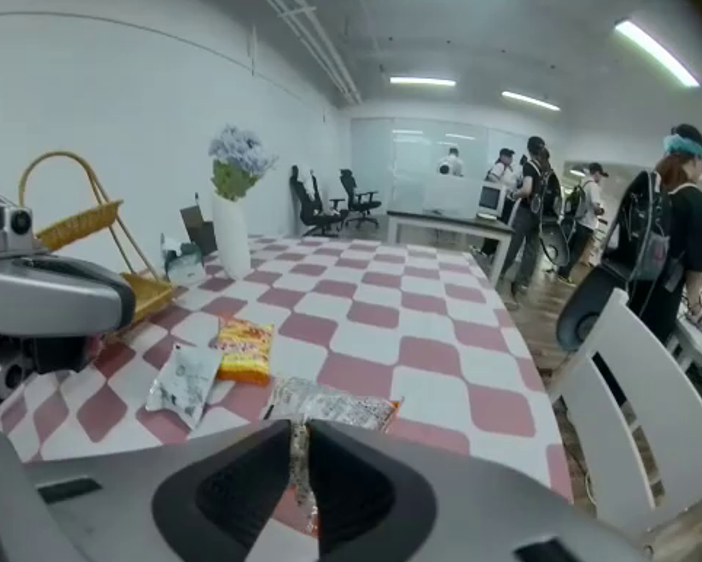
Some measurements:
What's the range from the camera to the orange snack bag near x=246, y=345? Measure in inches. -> 9.7
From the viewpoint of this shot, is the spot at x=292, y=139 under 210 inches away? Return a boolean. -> True
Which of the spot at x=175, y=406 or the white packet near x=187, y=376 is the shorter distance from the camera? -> spot at x=175, y=406
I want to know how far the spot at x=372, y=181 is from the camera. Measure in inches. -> 177.5
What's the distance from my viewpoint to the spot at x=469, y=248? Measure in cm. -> 314.8
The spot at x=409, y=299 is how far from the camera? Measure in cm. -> 41.7
